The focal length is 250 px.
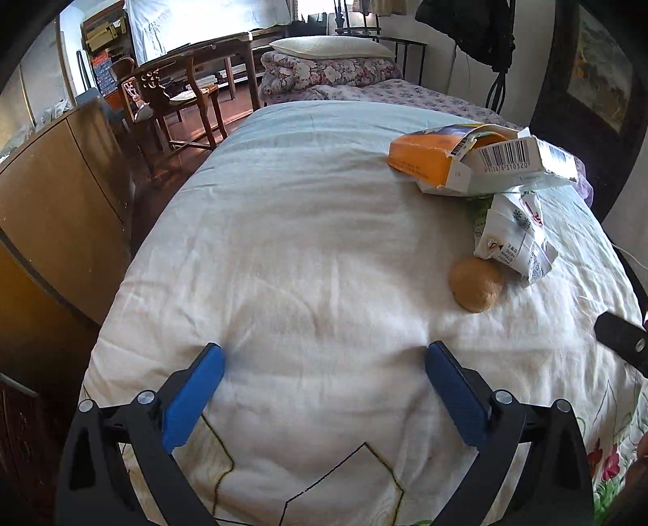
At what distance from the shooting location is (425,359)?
0.330 ft

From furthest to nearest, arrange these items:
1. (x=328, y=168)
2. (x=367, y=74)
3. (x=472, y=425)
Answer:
(x=367, y=74), (x=328, y=168), (x=472, y=425)

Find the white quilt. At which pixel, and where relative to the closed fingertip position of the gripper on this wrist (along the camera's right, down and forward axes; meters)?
(308, 251), offset (-0.009, -0.049, 0.008)

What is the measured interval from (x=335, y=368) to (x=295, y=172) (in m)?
0.15

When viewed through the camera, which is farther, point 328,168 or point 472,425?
point 328,168

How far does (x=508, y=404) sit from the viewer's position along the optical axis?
2.22 inches

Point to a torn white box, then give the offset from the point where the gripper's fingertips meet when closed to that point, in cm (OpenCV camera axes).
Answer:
(514, 162), offset (8.8, -8.8, -4.9)

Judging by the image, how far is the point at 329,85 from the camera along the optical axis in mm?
980

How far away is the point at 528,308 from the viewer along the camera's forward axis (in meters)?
0.11

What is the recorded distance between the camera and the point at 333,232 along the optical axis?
14.6 cm

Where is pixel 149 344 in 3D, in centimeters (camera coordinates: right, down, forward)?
(-9.5, 3.7, 10.7)

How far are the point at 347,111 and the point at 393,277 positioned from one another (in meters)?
0.25

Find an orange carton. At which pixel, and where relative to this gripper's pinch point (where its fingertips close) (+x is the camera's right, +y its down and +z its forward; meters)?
[425, 160], offset (0.060, -0.104, -0.001)

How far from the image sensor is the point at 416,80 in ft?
4.38

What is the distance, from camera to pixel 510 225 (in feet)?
0.33

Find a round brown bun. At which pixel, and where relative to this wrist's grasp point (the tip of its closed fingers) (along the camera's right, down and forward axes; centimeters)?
(476, 289), offset (7.6, -2.8, -2.2)

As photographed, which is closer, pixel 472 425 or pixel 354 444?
pixel 472 425

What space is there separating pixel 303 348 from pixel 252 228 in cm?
8.4

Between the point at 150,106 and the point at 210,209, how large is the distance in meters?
1.22

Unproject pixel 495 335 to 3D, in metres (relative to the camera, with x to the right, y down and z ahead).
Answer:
(0.086, 0.030, 0.104)

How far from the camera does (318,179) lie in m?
0.18
